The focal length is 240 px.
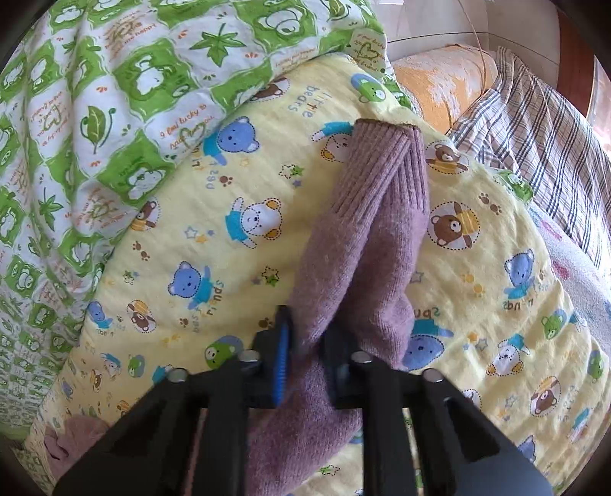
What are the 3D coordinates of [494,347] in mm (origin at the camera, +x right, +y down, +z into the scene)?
(116, 58, 98)

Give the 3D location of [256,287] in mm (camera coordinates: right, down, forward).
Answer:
(-28, 22, 139)

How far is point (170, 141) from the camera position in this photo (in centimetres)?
10.6

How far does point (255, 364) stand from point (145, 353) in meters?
0.13

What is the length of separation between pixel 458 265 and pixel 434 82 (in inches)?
19.02

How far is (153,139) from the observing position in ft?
0.32

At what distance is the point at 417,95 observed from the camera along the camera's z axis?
330mm

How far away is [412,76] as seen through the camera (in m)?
0.35

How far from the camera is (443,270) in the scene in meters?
0.11

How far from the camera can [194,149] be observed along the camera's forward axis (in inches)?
5.07

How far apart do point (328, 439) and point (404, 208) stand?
11.7cm

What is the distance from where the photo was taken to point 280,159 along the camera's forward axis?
135 mm

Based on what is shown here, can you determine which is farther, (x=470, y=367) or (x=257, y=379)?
(x=470, y=367)

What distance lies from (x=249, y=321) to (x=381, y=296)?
77 millimetres

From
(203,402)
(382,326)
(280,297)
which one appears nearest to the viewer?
(203,402)

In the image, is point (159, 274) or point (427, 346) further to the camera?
point (159, 274)

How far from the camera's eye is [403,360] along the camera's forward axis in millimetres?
107
